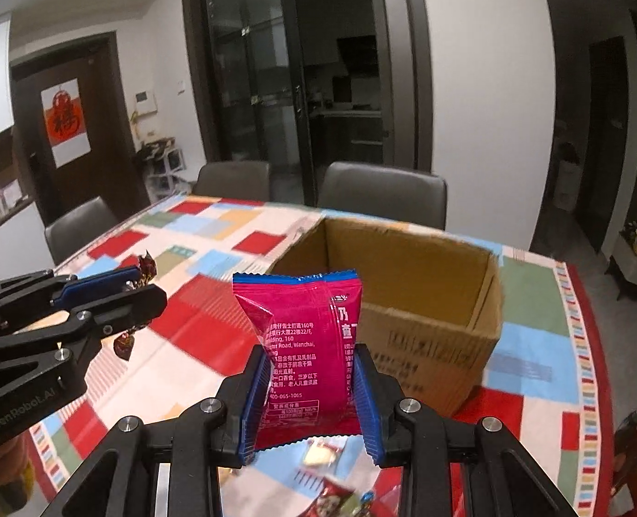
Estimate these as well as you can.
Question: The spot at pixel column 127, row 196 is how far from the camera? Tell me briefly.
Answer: 201.2 centimeters from the camera.

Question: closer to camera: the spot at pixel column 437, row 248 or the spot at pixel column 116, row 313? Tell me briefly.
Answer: Pretty sure it's the spot at pixel column 116, row 313.

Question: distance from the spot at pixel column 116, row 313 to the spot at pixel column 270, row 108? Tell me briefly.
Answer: approx 183.0 centimeters

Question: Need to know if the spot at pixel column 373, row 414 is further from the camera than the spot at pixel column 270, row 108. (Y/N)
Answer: N

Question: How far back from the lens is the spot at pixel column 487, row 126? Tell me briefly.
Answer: Roughly 103.0 centimeters.

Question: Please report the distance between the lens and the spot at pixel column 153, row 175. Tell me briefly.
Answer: It's 196.3 centimeters away.

